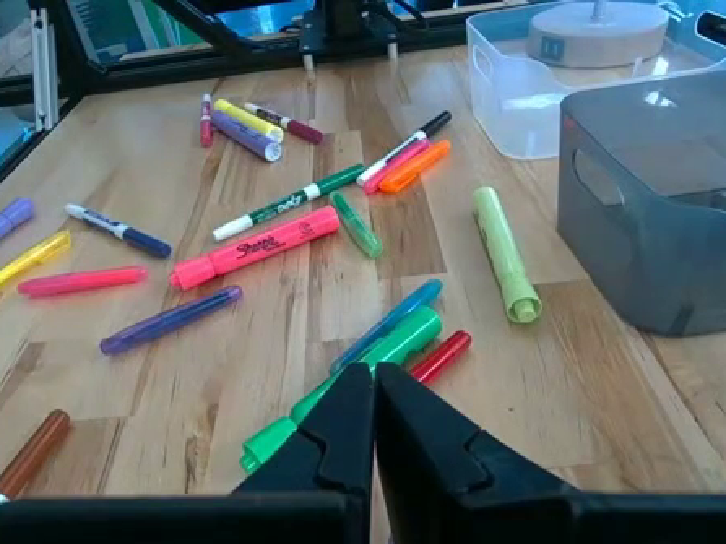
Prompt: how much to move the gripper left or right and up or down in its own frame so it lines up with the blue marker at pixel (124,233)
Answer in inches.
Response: left 6.5 inches, down 1.6 inches

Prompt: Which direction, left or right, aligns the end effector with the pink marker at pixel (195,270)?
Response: left

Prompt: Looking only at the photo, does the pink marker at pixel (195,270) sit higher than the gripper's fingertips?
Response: yes

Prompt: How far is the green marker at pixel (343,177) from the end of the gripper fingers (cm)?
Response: 33.2 centimeters

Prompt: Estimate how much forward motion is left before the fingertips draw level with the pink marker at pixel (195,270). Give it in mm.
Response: 230 millimeters

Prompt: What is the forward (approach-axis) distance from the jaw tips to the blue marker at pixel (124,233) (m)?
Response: 0.292 meters

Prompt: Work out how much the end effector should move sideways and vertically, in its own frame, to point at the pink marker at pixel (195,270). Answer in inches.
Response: left 3.8 inches, down 2.0 inches

